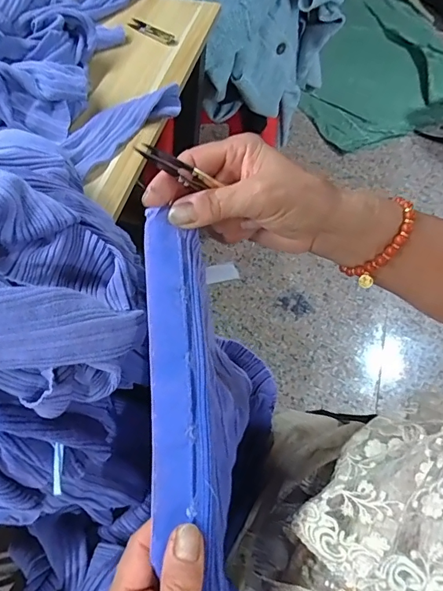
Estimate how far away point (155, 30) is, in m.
0.72
